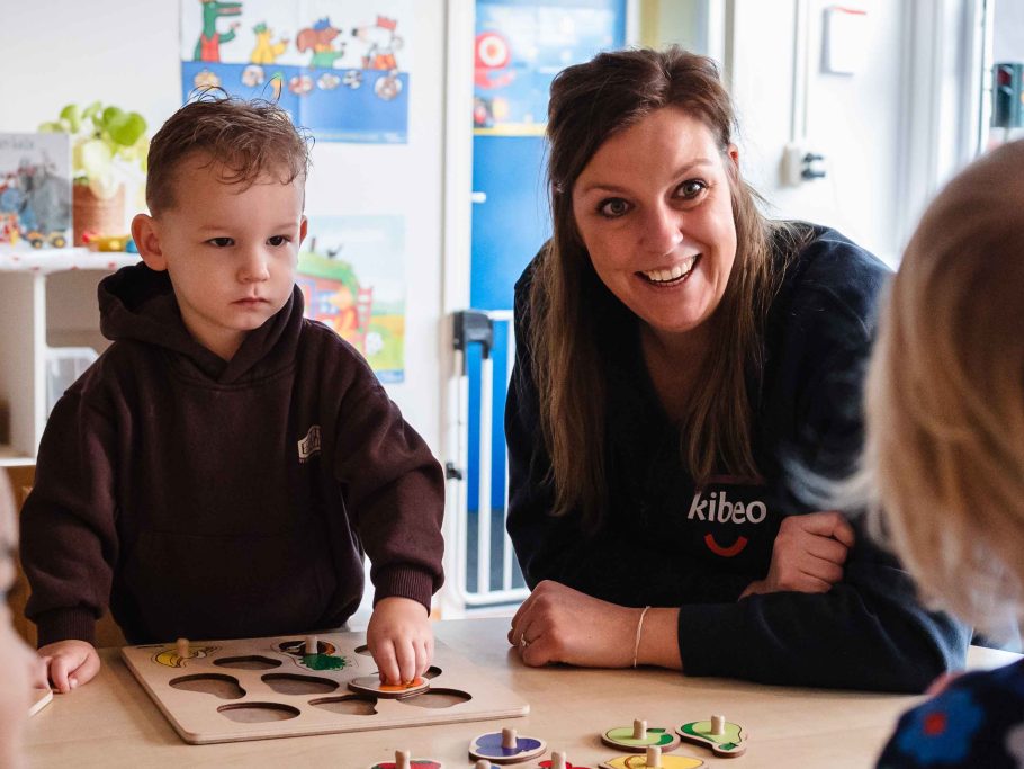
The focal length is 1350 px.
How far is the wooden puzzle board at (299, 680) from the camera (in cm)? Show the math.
Opposite edges: (154, 703), (501, 680)
Physical span ~ 30.5 cm
Span in the image = sqrt((501 - 154)**2 + (703 - 680)**2) = 348 px
Depth = focal length * physical span / span in the image = 1350 * 30.5 / 348 = 118.3 cm
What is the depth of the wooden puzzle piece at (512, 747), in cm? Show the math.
Opposite edges: (469, 746), (547, 746)
Physical span ~ 5.9 cm
Span in the image = 547 - 469 = 78 px
Depth = focal length * physical span / span in the image = 1350 * 5.9 / 78 = 102.1 cm
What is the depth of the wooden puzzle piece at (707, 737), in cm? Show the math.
Opposite edges: (682, 724), (742, 754)
Physical span ~ 5.4 cm
Span in the image = sqrt((742 - 682)**2 + (754 - 724)**2) = 67 px
Depth = focal length * physical span / span in the image = 1350 * 5.4 / 67 = 108.8 cm
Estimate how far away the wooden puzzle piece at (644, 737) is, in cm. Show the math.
Opposite edges: (600, 737), (679, 737)
Physical span ~ 6.2 cm
Span in the image = 679 - 600 = 79 px
Depth = focal length * physical span / span in the image = 1350 * 6.2 / 79 = 105.9 cm
